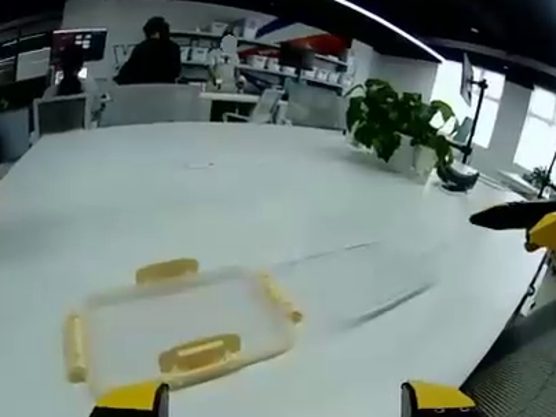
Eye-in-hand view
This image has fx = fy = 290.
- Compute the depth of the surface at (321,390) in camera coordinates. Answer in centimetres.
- 17.9 cm
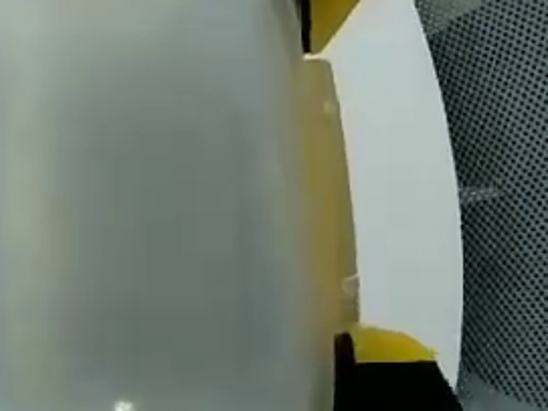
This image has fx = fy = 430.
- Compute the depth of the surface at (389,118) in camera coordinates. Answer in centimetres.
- 18.8 cm
